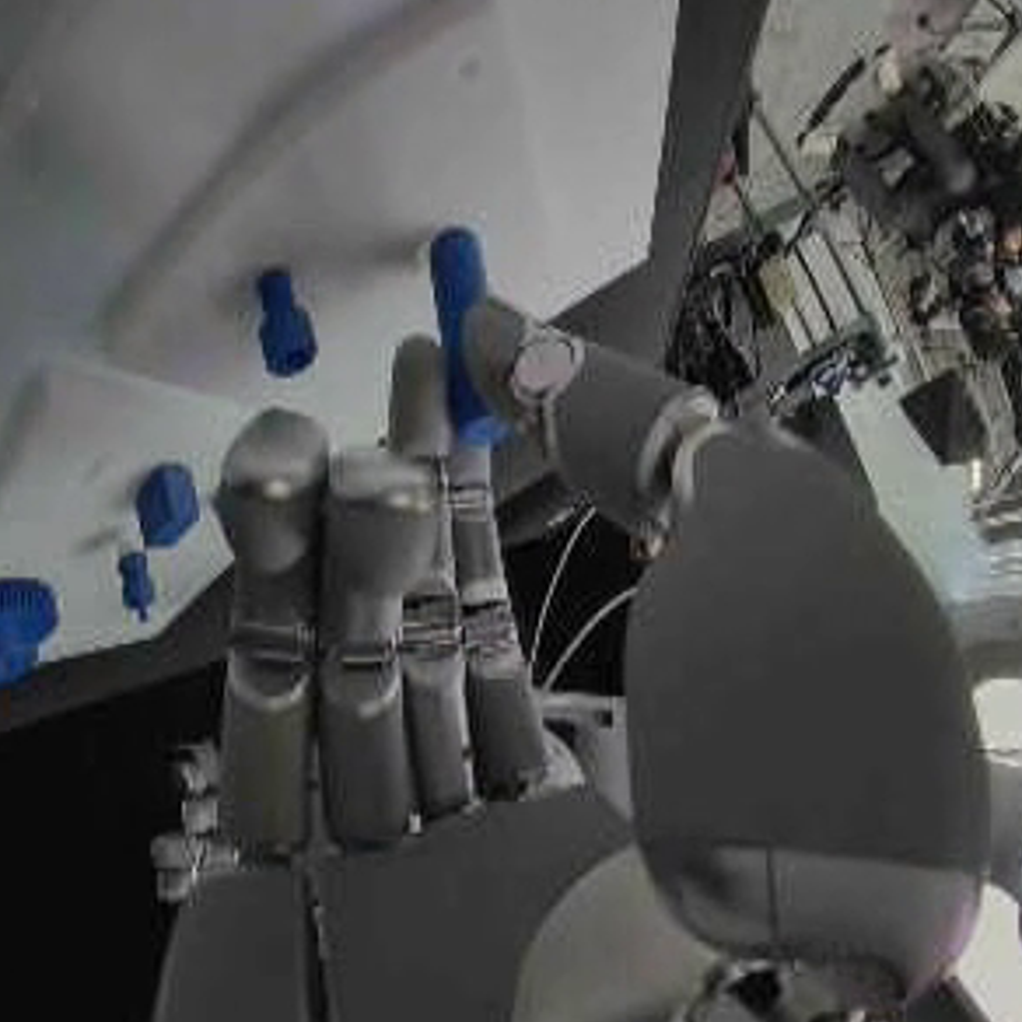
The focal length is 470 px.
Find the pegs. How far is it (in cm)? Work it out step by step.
Pixel: (288, 320)
Opposite edges: (271, 267), (296, 376)
Apparent size = sqrt((296 - 271)^2 + (376 - 267)^2) = 112 px
True size ≈ 2.4 cm
Depth = focal length * true size / apparent size = 470 * 2.4 / 112 = 10.1 cm
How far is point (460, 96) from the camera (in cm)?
9.1
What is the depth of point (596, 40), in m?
0.10
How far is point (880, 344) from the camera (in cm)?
114.9
